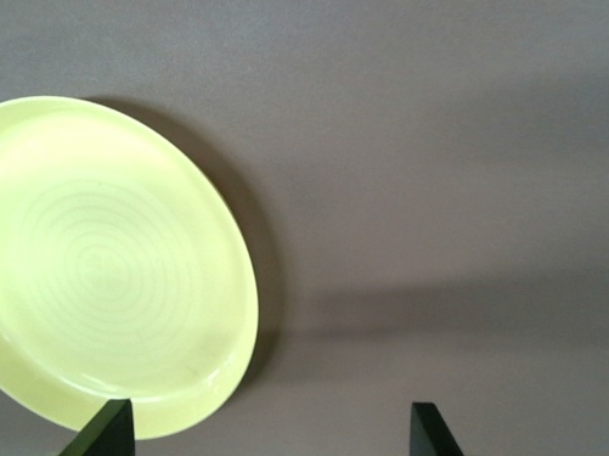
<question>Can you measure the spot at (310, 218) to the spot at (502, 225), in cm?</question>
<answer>Approx. 8.5cm.</answer>
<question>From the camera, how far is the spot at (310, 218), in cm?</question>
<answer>Approx. 21.9cm.</answer>
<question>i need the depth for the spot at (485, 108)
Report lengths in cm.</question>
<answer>Approx. 19.1cm.</answer>
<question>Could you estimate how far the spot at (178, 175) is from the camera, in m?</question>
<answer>Approx. 0.216m.</answer>
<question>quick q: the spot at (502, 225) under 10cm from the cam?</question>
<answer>Nope.</answer>
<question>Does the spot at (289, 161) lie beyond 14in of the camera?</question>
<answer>Nope.</answer>
